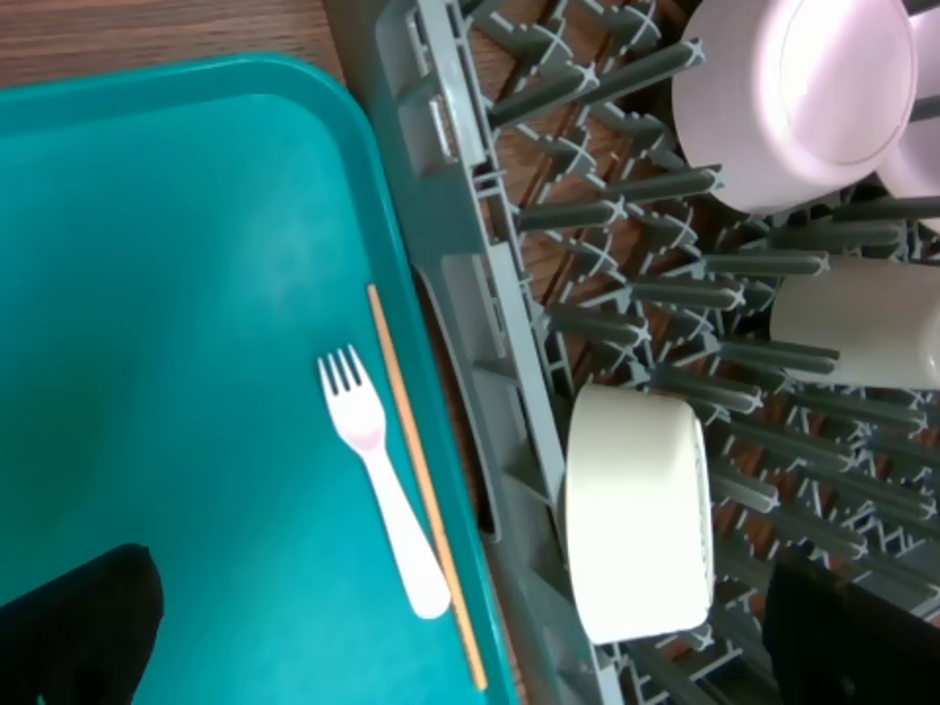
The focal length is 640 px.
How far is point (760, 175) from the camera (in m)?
0.292
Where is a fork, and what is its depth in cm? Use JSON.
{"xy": [355, 408], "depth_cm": 31.5}
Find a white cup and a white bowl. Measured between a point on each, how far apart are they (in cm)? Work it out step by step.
White cup: at (907, 320), depth ≈ 29.6 cm
White bowl: at (790, 108), depth ≈ 27.0 cm
Offset in the image plane ≈ 11.3 cm
Depth offset = 29.6 - 27.0 = 2.6 cm
Distance = √(offset in the image plane² + depth offset²) = √(11.3² + 2.6²) = 11.6 cm
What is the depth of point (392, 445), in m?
0.329
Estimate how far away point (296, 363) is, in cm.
30.9
